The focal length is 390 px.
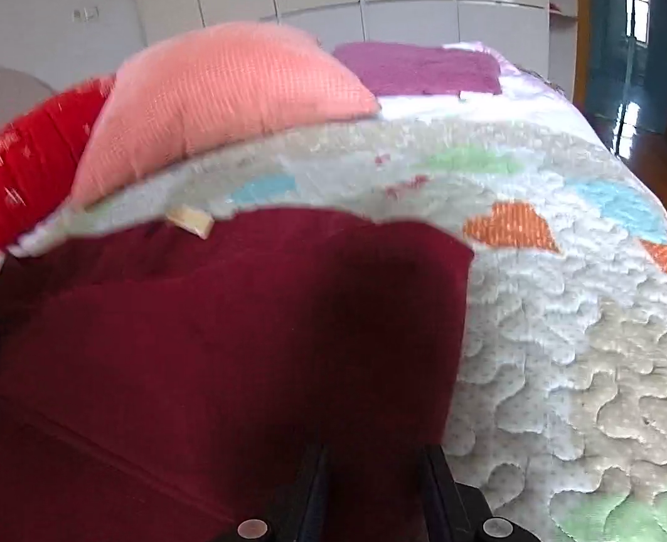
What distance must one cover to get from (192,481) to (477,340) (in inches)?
5.30

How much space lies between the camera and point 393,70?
2.004 feet

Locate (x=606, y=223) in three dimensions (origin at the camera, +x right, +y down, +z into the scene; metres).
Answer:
(0.191, -0.045, 0.227)

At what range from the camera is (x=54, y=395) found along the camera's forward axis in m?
0.167

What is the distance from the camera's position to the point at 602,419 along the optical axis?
12.2cm

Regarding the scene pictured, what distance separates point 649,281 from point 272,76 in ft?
1.439

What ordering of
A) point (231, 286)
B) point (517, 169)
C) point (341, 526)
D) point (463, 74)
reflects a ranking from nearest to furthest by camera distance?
point (341, 526), point (231, 286), point (517, 169), point (463, 74)

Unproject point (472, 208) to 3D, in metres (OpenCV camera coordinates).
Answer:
(0.092, -0.045, 0.249)

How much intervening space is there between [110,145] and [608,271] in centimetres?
52.3

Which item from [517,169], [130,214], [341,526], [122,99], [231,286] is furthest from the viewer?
[122,99]

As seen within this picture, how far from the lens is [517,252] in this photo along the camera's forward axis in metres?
0.210

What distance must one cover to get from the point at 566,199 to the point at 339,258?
196mm

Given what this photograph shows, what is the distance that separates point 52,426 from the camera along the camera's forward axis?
0.154 m

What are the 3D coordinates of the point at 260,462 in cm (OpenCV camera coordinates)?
(-2.6, 6.4, 11.9)

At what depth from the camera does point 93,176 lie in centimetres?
42.2

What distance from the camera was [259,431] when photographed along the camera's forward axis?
12.6cm

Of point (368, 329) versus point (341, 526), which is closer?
point (341, 526)

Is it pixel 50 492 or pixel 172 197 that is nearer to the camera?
pixel 50 492

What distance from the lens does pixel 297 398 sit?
132 millimetres

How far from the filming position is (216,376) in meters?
0.146

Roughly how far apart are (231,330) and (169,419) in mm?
46

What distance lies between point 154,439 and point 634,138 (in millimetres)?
2898

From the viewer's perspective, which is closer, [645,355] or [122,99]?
[645,355]
